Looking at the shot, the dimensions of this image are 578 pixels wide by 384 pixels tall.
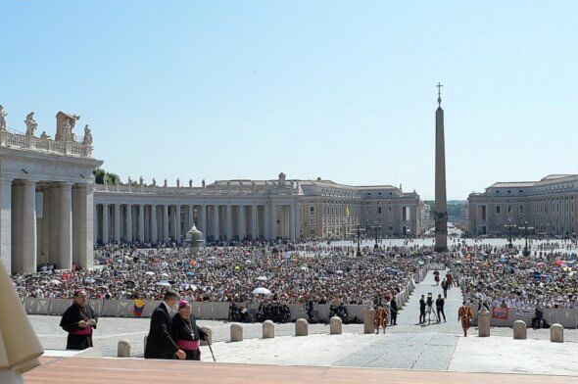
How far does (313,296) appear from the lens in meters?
29.5

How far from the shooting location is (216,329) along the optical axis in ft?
80.5

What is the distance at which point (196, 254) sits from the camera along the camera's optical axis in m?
62.6

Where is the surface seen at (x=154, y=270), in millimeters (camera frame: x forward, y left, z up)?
(45984, 8969, -5316)

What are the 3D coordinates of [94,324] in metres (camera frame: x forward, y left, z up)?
(12.13, 3.41, -2.35)

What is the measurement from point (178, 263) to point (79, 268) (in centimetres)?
775

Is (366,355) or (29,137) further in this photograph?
(29,137)

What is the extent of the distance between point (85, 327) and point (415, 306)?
1003 inches

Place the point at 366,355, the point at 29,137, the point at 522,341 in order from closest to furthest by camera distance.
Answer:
the point at 366,355
the point at 522,341
the point at 29,137

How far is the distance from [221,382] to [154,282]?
3085 centimetres

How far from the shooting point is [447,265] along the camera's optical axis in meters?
57.8

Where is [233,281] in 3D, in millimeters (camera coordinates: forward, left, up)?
(38445, 3081, -5075)

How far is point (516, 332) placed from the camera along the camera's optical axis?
59.4 ft

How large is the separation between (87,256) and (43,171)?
7.58 metres

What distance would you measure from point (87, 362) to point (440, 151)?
64.4 meters

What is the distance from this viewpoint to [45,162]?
45.2 metres

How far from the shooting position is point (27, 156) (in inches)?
1705

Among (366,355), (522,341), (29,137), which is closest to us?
(366,355)

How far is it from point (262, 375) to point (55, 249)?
142 ft

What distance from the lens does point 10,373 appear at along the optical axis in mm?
2028

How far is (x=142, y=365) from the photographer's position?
26.7 feet
